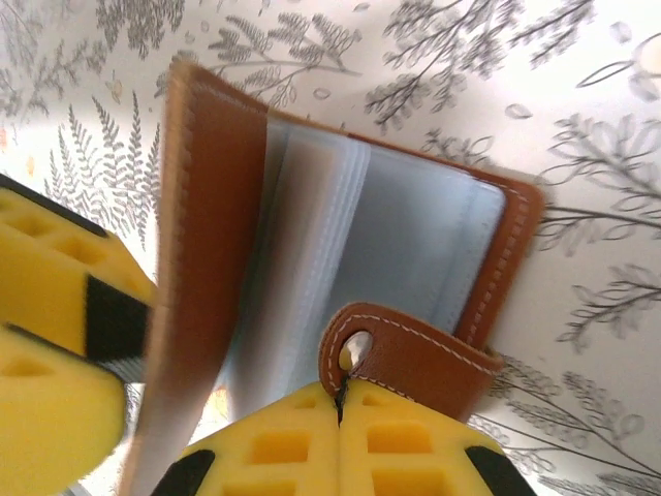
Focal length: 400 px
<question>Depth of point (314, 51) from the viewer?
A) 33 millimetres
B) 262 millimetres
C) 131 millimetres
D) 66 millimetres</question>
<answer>C)</answer>
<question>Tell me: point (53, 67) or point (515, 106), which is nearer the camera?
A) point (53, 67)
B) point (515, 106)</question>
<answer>B)</answer>
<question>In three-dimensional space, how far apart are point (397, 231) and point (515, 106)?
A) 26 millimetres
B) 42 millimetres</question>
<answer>B)</answer>
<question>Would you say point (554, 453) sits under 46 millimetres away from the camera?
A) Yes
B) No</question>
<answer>B)</answer>
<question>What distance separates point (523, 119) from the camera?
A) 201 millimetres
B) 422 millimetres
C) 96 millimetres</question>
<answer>C)</answer>
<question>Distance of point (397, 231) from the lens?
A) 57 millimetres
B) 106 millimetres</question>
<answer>B)</answer>
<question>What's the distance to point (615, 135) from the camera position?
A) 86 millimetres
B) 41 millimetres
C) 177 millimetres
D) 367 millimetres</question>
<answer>A)</answer>
